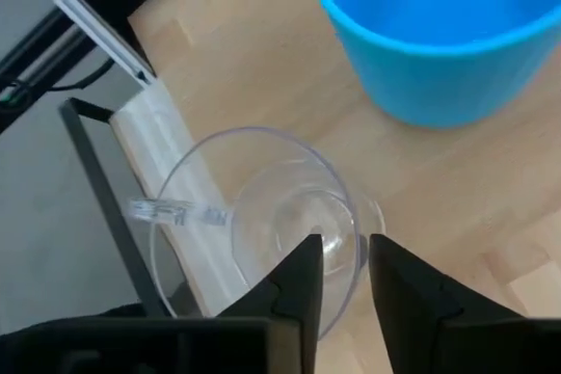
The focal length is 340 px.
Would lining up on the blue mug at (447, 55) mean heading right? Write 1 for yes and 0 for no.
1
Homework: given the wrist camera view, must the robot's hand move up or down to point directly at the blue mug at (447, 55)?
up
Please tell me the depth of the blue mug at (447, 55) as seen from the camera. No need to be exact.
roughly 9 centimetres
